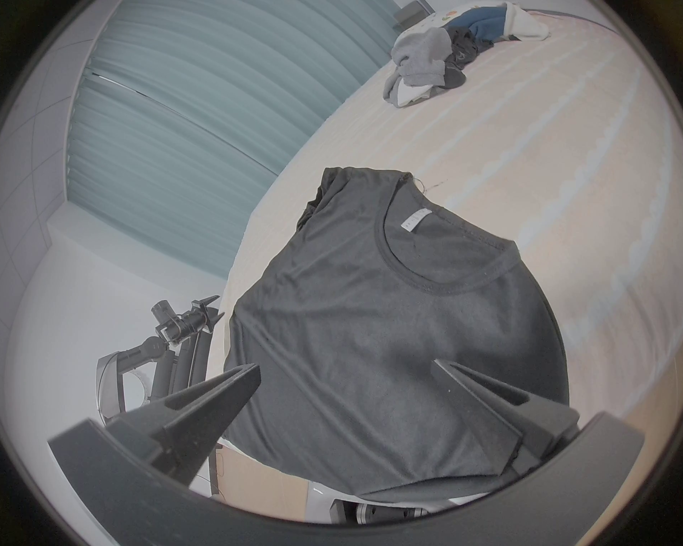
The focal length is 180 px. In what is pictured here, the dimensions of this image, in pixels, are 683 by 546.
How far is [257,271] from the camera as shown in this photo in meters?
0.537

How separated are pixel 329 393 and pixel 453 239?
0.194 meters

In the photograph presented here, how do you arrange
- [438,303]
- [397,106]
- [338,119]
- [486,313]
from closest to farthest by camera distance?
[486,313] → [438,303] → [397,106] → [338,119]

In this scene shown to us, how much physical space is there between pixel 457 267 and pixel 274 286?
336 mm

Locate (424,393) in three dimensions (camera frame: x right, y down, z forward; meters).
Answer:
(0.061, 0.089, 0.116)

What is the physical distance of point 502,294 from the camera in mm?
105

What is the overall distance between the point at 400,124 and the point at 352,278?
32.4cm

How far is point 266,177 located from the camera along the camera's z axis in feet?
4.770

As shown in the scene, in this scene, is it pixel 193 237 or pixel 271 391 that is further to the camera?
pixel 193 237

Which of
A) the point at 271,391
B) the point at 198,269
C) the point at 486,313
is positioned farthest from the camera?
the point at 198,269

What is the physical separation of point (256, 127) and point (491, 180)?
5.353 ft

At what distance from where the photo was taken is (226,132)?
109.1 cm

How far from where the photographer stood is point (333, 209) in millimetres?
324

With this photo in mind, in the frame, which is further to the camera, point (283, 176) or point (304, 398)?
point (283, 176)

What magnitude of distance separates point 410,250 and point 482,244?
0.221ft

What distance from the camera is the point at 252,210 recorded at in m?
1.692

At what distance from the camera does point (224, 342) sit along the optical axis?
567 mm

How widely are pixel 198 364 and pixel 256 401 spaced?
199.4 cm

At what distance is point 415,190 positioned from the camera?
201 mm

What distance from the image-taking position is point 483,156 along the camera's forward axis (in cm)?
15.2

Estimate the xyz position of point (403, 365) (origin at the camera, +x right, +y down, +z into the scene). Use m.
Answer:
(0.050, 0.075, 0.138)

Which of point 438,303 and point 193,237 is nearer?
point 438,303

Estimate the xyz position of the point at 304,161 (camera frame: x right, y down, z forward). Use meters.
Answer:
(-0.164, -0.497, 0.742)
